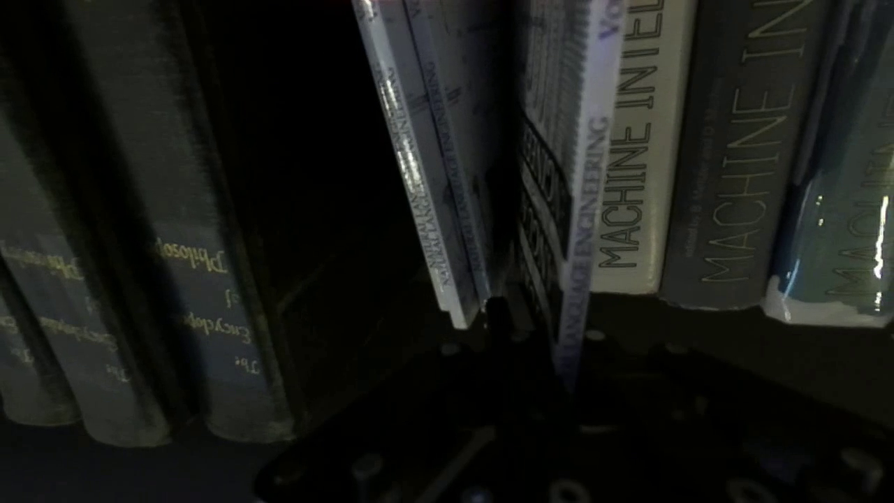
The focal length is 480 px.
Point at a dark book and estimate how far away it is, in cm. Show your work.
Pixel: (758, 37)
Edges: (681, 143), (793, 158)
Span in pixels = sqrt((793 - 681)^2 + (158 - 143)^2) = 113 px
True span ≈ 3.7 cm
Depth = focal length * true span / span in pixels = 480 * 3.7 / 113 = 15.7 cm
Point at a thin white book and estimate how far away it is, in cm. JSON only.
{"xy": [638, 191], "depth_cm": 18.0}
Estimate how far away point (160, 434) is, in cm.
18.1
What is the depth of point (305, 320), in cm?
18.1
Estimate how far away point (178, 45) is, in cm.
12.0
